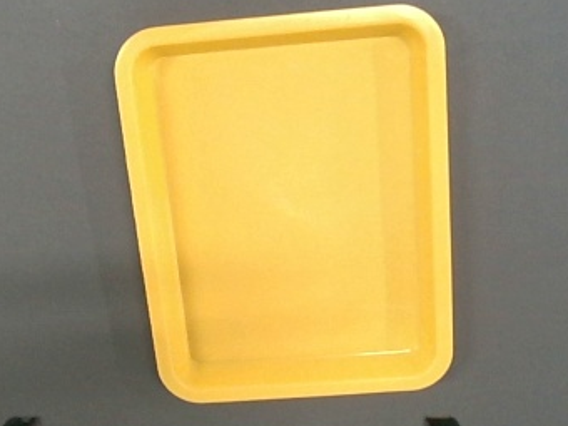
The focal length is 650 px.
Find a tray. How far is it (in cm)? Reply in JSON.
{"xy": [286, 136], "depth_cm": 56.0}
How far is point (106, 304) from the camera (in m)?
0.609
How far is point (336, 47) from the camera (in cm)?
54.0
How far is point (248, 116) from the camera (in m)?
0.557
